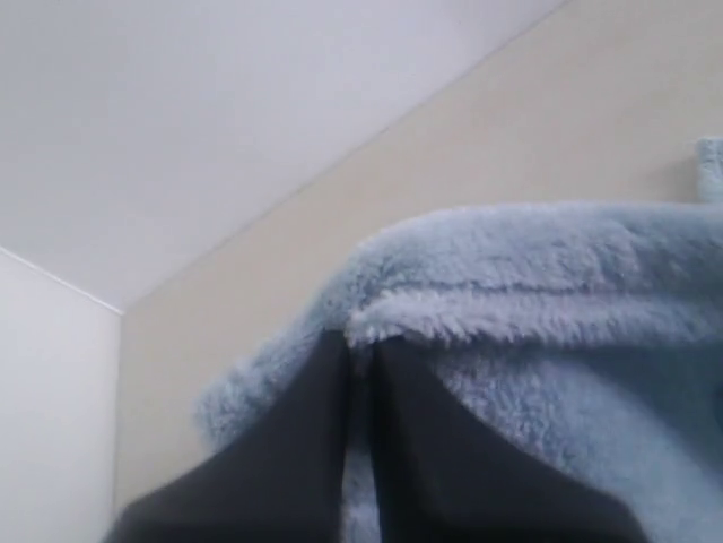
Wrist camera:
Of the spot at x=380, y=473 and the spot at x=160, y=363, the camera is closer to the spot at x=380, y=473.
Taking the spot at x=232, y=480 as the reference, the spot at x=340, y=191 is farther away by 60.0 centimeters.
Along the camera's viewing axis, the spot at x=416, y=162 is 61.6 centimeters out.
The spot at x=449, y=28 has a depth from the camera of 61.5 centimeters.
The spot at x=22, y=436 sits 55.8 centimeters from the camera.
